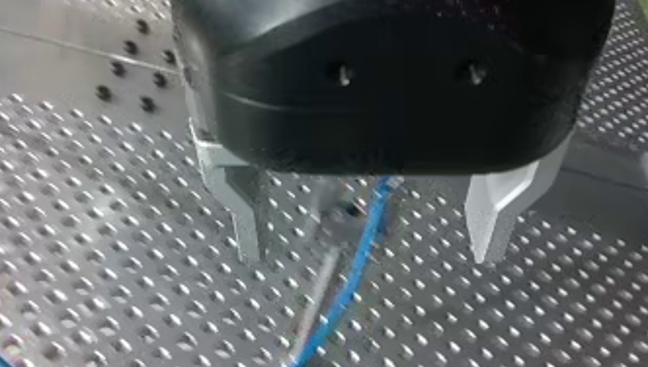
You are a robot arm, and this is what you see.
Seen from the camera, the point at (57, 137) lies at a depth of 39 cm.
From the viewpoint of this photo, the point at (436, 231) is 41 cm away.
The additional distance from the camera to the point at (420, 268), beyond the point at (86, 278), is 6 cm.
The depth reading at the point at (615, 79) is 62 cm.
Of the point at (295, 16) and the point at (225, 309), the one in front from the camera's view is the point at (295, 16).
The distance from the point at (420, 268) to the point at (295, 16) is 32 cm.
